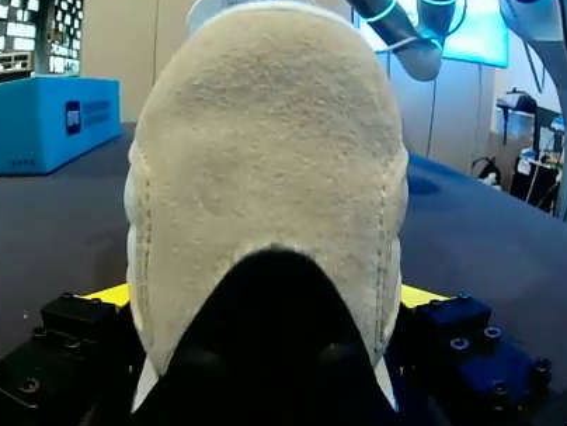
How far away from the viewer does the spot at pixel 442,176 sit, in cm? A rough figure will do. 41 cm.
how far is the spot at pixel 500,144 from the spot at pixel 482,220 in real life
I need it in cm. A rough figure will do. 280 cm.
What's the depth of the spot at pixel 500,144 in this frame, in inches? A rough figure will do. 88 in.
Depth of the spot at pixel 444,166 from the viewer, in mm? 460 mm.
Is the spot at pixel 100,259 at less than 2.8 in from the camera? No.
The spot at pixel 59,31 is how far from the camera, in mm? 3919 mm.
